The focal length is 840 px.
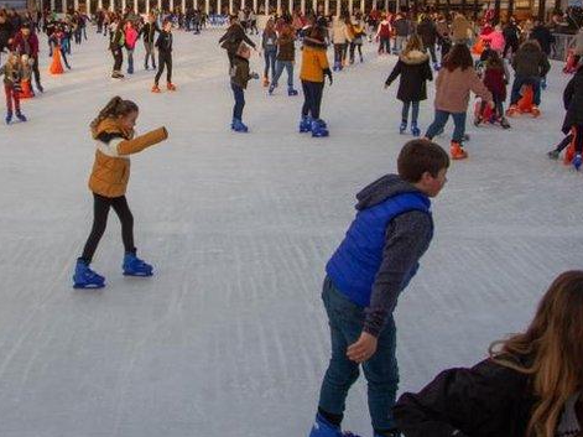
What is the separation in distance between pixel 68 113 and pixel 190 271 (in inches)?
254

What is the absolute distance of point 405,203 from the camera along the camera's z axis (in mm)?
2269

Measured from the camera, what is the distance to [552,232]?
5.46m

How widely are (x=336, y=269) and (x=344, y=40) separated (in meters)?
14.7

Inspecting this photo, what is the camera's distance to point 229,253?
15.9 feet

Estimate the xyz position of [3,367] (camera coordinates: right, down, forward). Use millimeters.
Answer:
(-1133, 585, 3221)

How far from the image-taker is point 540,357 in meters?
1.38

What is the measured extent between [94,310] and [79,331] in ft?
0.87

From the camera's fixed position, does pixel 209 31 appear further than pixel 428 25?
Yes

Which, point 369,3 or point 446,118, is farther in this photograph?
point 369,3

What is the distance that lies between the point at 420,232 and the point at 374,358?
1.54ft

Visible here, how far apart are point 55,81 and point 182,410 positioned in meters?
12.4

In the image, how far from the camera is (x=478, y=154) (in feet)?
26.6

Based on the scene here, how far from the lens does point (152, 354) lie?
11.1 feet

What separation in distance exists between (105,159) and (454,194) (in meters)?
3.27

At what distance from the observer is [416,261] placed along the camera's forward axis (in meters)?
2.35

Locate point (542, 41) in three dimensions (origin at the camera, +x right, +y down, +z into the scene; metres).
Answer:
(4.93, -3.50, 16.97)

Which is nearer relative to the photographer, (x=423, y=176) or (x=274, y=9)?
(x=423, y=176)

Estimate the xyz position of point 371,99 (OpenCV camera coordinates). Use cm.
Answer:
(113, -169, 1203)

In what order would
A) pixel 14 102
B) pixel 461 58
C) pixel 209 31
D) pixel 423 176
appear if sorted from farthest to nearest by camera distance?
1. pixel 209 31
2. pixel 14 102
3. pixel 461 58
4. pixel 423 176

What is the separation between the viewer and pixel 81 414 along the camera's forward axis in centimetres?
285

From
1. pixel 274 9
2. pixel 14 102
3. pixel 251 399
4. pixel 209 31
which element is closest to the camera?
pixel 251 399

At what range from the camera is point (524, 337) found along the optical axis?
1436 mm
